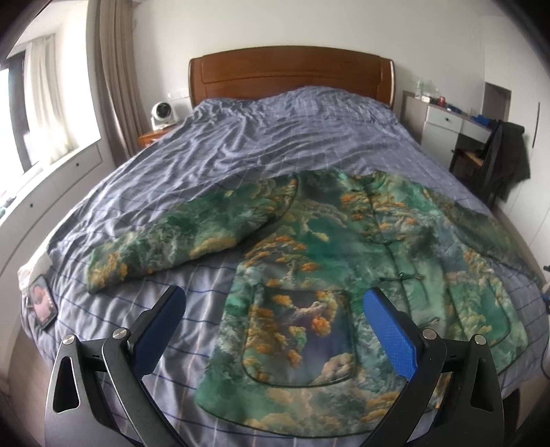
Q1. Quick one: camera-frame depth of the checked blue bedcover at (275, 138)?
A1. 0.926 meters

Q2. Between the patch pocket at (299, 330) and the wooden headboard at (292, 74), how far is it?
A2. 1.862 meters

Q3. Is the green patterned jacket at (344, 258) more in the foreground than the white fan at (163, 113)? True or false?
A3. True

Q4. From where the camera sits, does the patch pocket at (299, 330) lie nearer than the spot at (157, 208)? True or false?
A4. True

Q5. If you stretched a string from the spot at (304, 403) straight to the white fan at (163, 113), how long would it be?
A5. 2.354 meters

